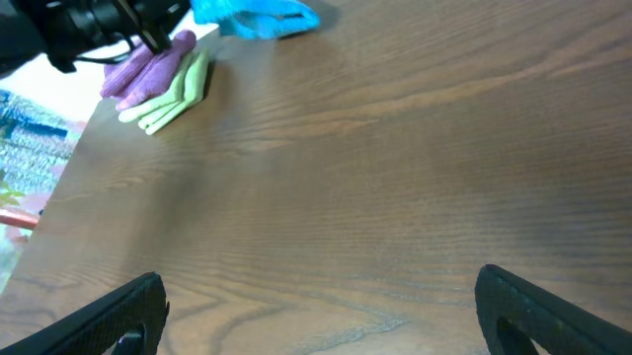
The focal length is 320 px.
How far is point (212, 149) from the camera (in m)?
0.471
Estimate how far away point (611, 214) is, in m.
0.185
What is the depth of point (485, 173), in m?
0.235
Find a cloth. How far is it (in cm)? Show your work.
Location: (249, 19)
Endpoints: (195, 19), (319, 19)
Apparent size = 319 - 195 = 124 px
Physical size: about 15.7 cm
Depth = focal length * physical size / apparent size = 320 * 15.7 / 124 = 40.5 cm
